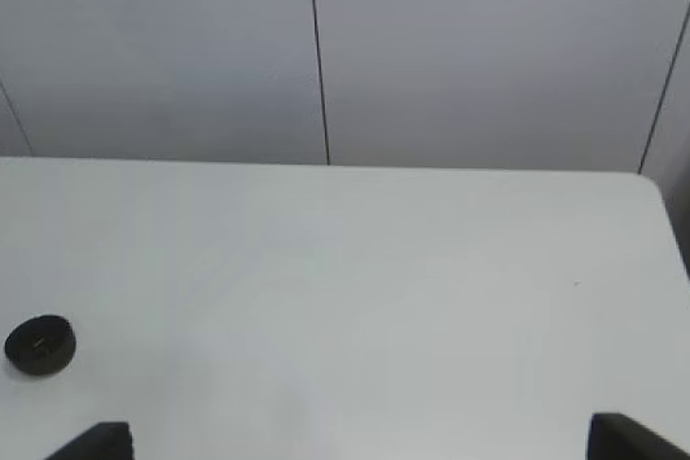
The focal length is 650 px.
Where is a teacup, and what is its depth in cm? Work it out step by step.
Position in the image: (40, 345)
Edge pixels: (40, 316), (40, 376)
Span in pixels = 376 − 316 = 60 px
Real span ≈ 5.2 cm
Depth = focal length × real span / span in pixels = 650 × 5.2 / 60 = 56.3 cm
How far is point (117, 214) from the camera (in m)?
0.679
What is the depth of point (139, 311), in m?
0.581
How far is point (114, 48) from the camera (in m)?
0.746
